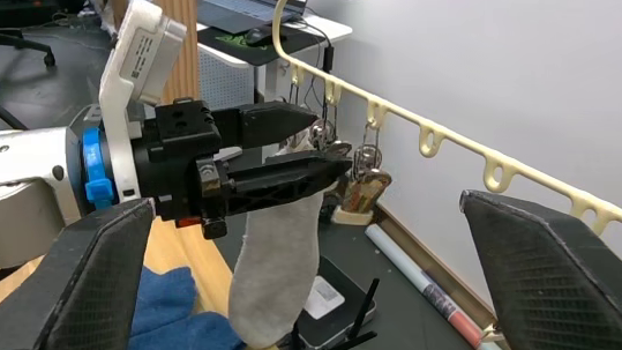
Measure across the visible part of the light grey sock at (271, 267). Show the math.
True size ≈ 5.6 cm
Edge pixels: (237, 261), (316, 275)
Size in pixels = √((316 - 237)² + (275 - 261)²) = 80 px
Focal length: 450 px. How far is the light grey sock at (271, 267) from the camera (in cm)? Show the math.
Distance from the camera = focal length × true size / size in pixels = 450 × 5.6 / 80 = 31.5 cm
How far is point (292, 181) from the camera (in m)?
0.217
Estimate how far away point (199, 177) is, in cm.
20.3
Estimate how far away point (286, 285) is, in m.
0.322
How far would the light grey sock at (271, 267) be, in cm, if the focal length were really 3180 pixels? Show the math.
Distance from the camera = focal length × true size / size in pixels = 3180 × 5.6 / 80 = 222.6 cm
